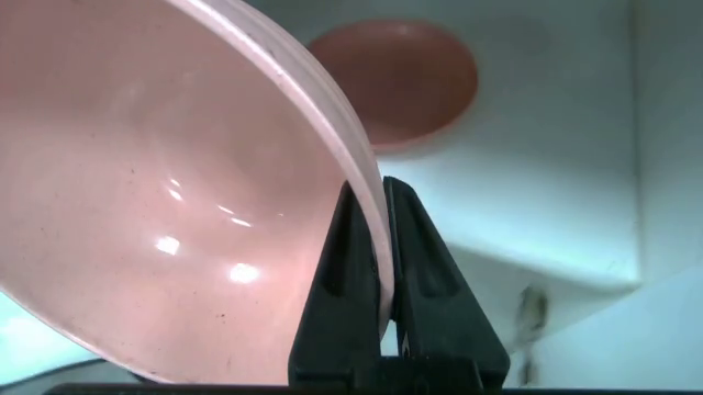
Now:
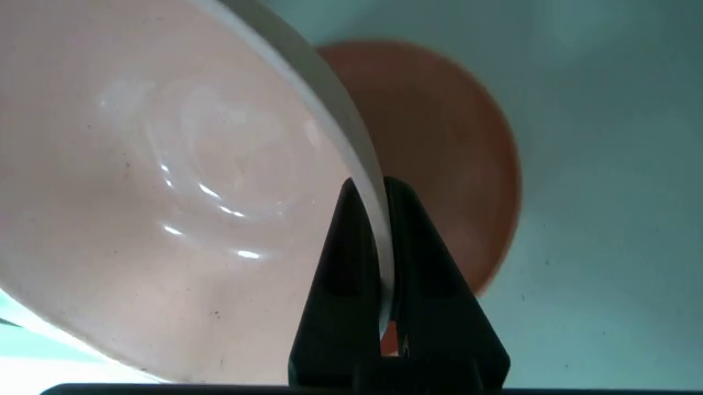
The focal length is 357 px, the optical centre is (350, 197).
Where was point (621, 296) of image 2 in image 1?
[547, 154]
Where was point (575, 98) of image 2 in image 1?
[534, 65]
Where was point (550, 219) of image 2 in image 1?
[513, 121]
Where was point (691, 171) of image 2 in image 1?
[593, 103]
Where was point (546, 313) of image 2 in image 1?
[507, 161]
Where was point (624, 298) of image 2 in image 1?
[548, 155]
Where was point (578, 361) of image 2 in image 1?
[521, 181]
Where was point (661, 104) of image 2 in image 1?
[583, 71]
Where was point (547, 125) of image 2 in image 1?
[517, 77]
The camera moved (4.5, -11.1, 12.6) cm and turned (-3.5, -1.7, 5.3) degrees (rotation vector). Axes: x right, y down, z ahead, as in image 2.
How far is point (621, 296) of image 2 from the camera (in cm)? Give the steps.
Match in image 1: (547, 154)
Lens distortion: small
Corrected for the turn = (547, 154) rotated by (3.5, 1.7, -5.3) degrees = (557, 112)
Shift in y = 112 - 296 = -184 px
Pixels from centre = 112 - 197 = -85 px
Depth = (focal length * move down - pixels from centre * move ahead) / shift = (357 * (-11.1) - (-85) * 12.6) / (-184) = (-3962.7 - (-1071)) / (-184) = -2891.7 / (-184) = 15.7 cm
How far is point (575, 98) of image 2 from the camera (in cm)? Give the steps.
Match in image 1: (534, 65)
Lens distortion: small
Corrected for the turn = (534, 65) rotated by (3.5, 1.7, -5.3) degrees = (538, 19)
Shift in y = 19 - 98 = -79 px
Pixels from centre = 19 - 197 = -178 px
Depth = (focal length * move down - pixels from centre * move ahead) / shift = (357 * (-11.1) - (-178) * 12.6) / (-79) = (-3962.7 - (-2242.8)) / (-79) = -1719.9 / (-79) = 21.8 cm
